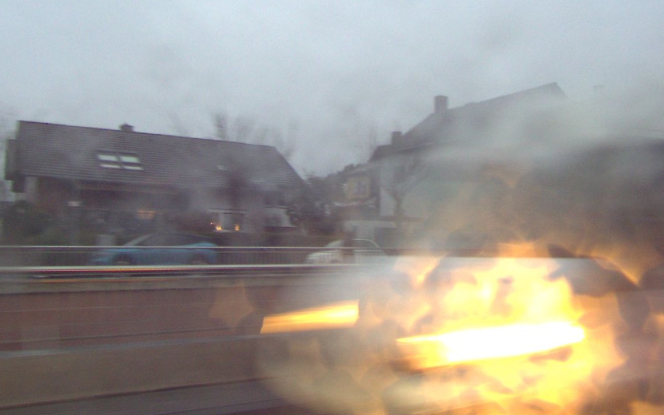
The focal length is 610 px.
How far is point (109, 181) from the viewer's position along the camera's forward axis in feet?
107

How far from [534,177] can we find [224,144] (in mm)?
11865

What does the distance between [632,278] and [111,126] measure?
3868 cm

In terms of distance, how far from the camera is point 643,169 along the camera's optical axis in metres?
4.65

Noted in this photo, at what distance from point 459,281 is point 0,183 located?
12952 mm

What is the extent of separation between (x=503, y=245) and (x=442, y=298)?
536mm

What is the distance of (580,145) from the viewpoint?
176 inches

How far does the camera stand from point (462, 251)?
4.22 m

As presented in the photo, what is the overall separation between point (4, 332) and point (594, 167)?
11.5 metres

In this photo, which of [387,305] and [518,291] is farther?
[387,305]

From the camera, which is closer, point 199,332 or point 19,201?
point 199,332

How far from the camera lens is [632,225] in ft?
12.2

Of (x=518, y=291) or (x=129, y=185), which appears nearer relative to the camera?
(x=518, y=291)

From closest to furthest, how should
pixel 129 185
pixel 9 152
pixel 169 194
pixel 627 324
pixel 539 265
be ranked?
pixel 627 324 < pixel 539 265 < pixel 9 152 < pixel 129 185 < pixel 169 194

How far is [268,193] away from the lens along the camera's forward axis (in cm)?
3953

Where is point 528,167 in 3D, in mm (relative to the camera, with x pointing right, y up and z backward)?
(1501, 298, -4836)

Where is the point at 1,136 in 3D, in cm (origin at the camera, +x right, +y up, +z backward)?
(-762, 157, -1342)

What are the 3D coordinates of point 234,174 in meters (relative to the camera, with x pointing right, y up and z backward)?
(-2.76, 0.87, -16.78)

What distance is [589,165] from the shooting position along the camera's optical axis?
4569mm

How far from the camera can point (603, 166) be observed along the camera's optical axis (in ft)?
15.3

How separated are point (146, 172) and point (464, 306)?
3263 cm

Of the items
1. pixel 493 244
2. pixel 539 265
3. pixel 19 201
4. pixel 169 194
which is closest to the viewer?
pixel 539 265

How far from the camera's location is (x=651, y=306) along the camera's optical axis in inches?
131
